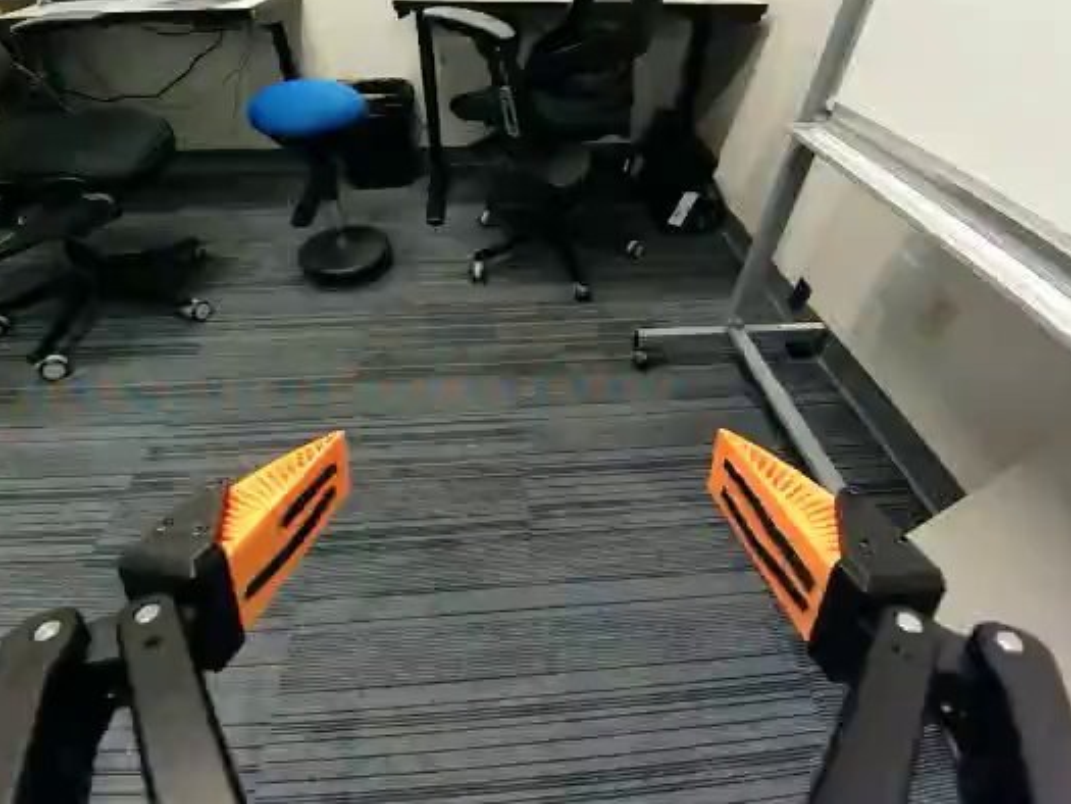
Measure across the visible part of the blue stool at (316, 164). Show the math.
Actual span: about 59.6 cm
Edges: (302, 80), (337, 283)
Span in pixels = sqrt((337 - 302)^2 + (283 - 80)^2) = 206 px
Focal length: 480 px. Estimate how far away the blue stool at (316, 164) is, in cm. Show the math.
Distance from the camera = focal length * actual span / span in pixels = 480 * 59.6 / 206 = 138.9 cm
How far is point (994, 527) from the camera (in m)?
0.764
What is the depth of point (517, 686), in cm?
81.2
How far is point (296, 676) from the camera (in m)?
0.818
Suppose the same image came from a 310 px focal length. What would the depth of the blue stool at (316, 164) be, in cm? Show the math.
Distance from the camera = focal length * actual span / span in pixels = 310 * 59.6 / 206 = 89.7 cm
